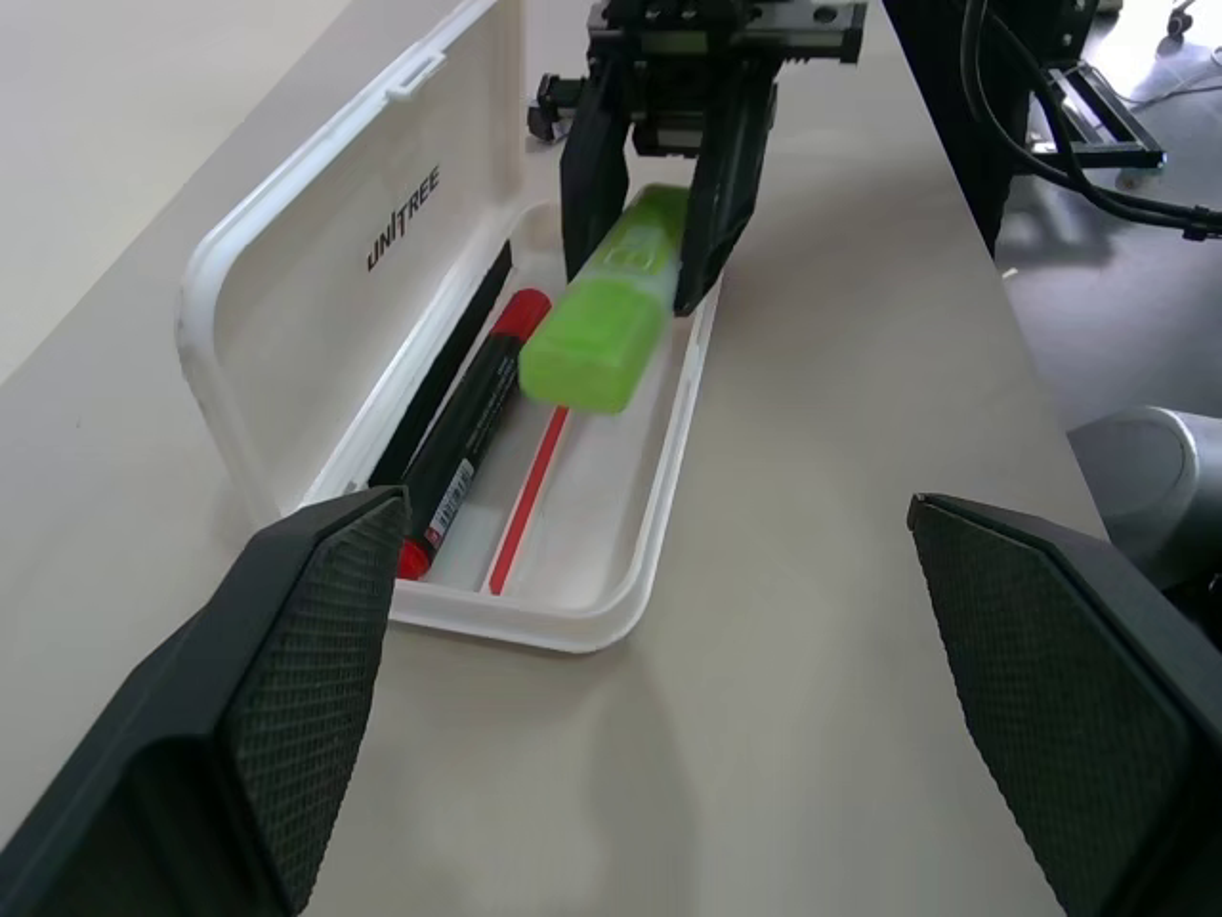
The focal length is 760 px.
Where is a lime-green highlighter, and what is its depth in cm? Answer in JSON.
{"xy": [587, 354], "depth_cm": 17.9}
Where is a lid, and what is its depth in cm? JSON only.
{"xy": [325, 295], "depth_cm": 18.7}
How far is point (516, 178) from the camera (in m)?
0.286
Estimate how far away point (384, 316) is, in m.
0.219
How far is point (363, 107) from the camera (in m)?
0.173
